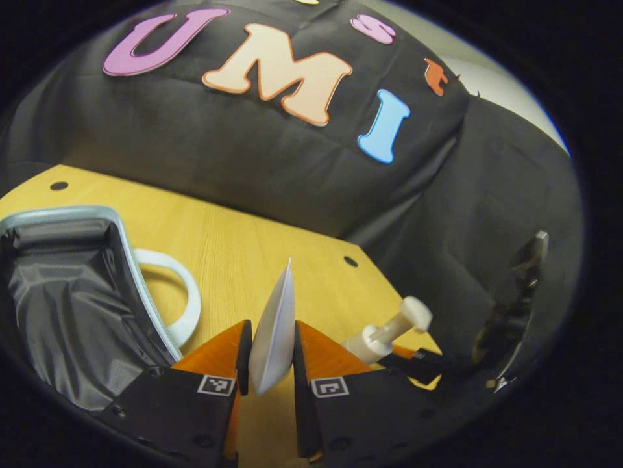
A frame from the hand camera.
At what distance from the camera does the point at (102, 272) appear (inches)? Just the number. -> 6.2
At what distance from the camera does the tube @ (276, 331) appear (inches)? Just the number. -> 3.7
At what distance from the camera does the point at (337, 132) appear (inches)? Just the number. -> 20.4
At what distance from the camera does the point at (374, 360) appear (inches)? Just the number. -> 7.3
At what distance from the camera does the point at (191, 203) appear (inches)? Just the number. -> 18.2
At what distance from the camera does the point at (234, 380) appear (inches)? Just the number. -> 2.2
